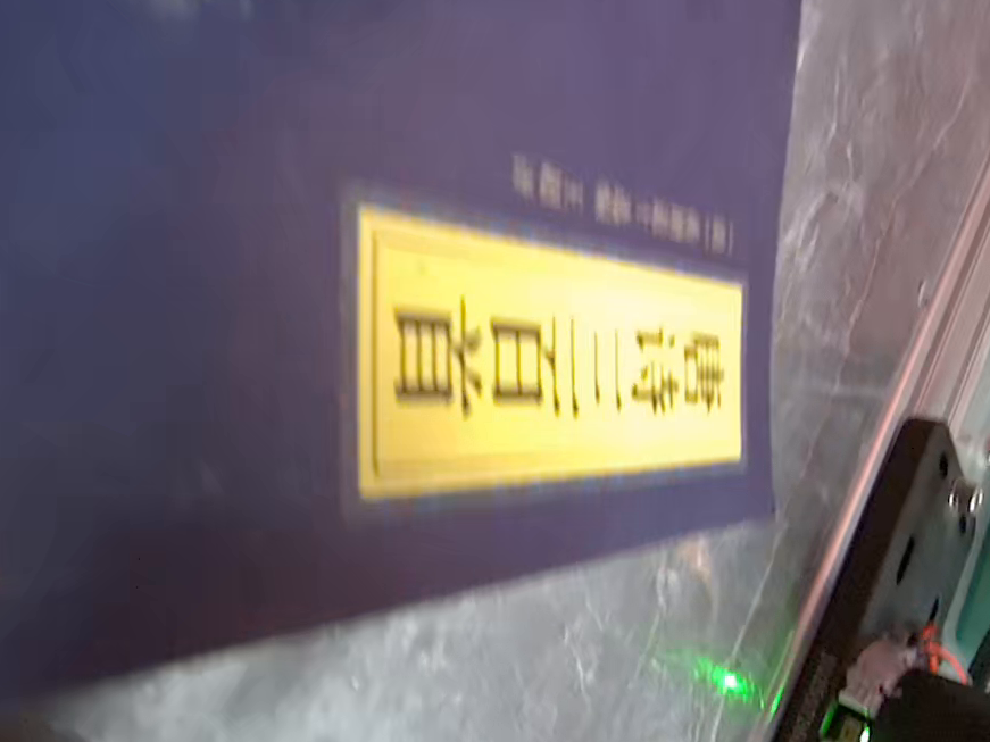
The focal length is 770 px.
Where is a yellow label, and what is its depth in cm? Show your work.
Location: (543, 363)
Endpoints: (549, 246), (549, 480)
Span in the image = 480 - 246 = 234 px
Real span ≈ 4.0 cm
Distance from the camera = focal length * real span / span in the image = 770 * 4.0 / 234 = 13.2 cm
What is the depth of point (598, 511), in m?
0.15
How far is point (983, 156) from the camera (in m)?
0.27
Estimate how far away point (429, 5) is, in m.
0.11
